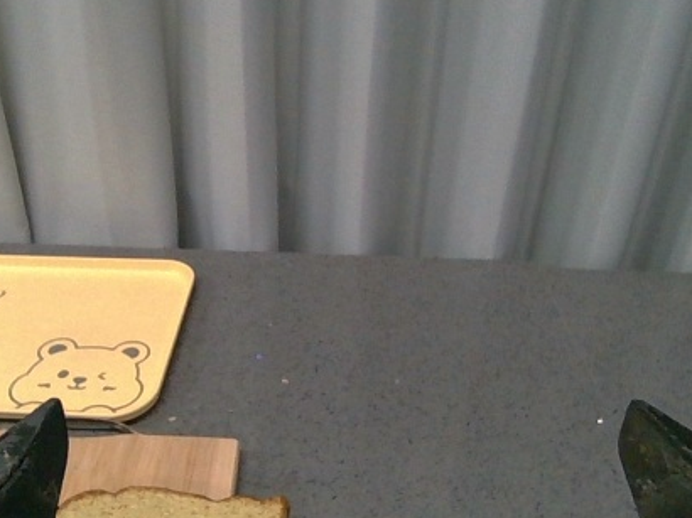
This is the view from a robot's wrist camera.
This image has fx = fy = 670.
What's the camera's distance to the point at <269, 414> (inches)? 20.1 inches
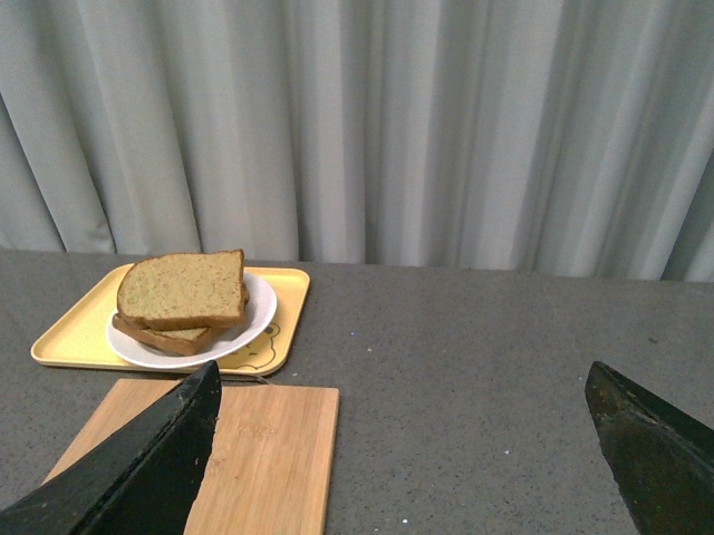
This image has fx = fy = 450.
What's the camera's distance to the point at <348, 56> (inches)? 22.7 inches
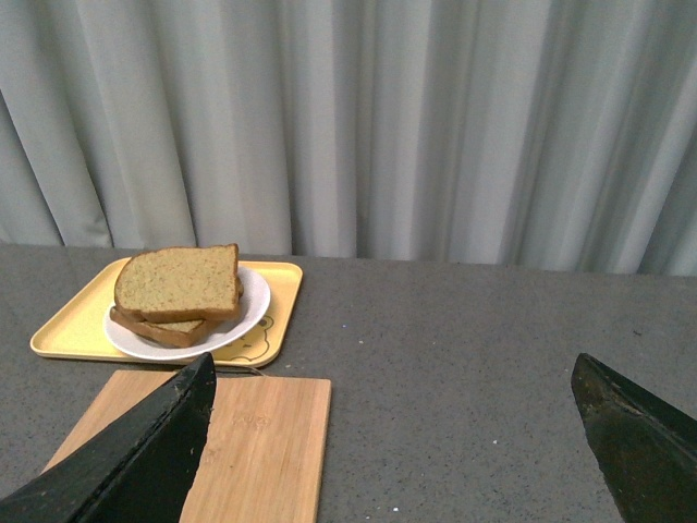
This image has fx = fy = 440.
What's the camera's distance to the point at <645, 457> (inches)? 3.1 inches
